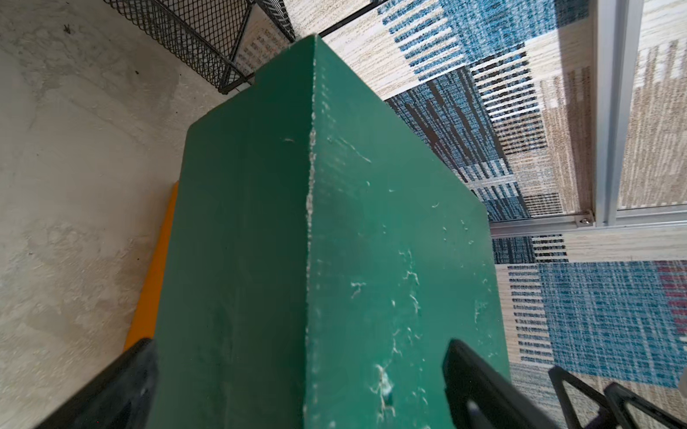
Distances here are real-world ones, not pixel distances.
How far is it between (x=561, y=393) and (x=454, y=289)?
286 millimetres

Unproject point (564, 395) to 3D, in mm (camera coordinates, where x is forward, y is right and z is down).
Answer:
(401, 253, 195)

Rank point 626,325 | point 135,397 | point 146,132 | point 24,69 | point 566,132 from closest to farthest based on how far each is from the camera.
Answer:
point 135,397, point 24,69, point 146,132, point 566,132, point 626,325

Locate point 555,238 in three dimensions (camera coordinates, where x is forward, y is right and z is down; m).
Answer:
(0.808, 0.511, 0.050)

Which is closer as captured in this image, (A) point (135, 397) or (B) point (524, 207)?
(A) point (135, 397)

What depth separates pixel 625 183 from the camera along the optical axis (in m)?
0.62

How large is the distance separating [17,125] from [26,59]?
0.06 m

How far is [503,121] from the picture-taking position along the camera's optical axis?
0.49 m

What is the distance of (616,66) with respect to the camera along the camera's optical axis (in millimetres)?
335

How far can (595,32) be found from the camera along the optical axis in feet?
1.01

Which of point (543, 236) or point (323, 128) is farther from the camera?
point (543, 236)

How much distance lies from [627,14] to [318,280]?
36.9 cm

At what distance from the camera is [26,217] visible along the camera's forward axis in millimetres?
193

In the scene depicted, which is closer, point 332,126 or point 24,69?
point 332,126

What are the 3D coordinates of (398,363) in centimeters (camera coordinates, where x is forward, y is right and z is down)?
(14.3, 2.3, 6.2)

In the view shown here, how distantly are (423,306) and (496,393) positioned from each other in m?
0.10

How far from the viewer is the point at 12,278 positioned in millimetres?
186

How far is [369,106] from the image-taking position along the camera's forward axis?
0.528 feet

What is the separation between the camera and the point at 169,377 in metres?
0.12

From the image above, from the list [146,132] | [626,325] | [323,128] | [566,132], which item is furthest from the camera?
[626,325]

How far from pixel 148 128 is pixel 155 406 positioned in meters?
0.25

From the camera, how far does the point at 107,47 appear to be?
24.7 cm

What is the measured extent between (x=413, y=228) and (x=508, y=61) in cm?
32.2
